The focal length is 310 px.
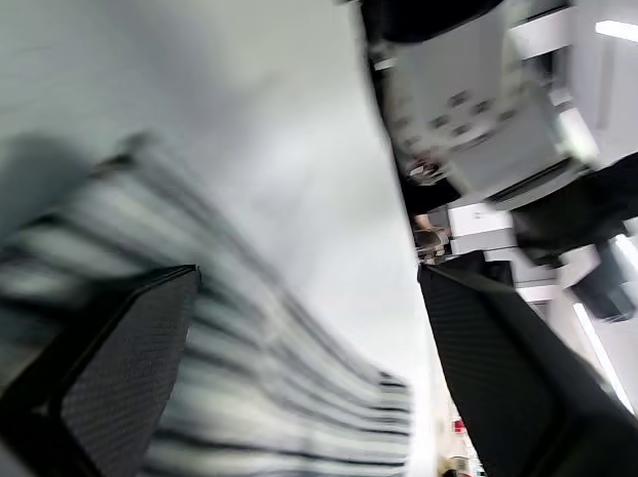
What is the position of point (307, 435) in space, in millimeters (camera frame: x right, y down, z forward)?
(-7, 118, 180)

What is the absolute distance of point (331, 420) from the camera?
0.21 metres

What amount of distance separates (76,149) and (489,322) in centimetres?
12.7

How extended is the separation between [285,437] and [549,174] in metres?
0.20

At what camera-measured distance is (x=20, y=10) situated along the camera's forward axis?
94mm

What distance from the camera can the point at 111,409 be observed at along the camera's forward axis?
58 millimetres

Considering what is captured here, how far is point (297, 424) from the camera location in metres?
0.17

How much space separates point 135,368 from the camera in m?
0.07

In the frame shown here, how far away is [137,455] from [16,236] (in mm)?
64

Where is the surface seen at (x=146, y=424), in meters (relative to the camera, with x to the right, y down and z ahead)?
(-0.040, 0.043, 0.069)

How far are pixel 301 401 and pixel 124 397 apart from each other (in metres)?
0.14

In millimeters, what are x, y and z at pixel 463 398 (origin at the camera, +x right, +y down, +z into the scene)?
(35, 39, 75)

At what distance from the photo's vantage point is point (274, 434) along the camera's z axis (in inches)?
5.95

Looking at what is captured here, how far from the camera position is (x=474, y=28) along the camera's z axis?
0.14 meters

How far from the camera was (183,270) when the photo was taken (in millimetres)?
94

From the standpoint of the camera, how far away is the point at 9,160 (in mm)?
83

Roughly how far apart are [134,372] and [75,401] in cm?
1.4
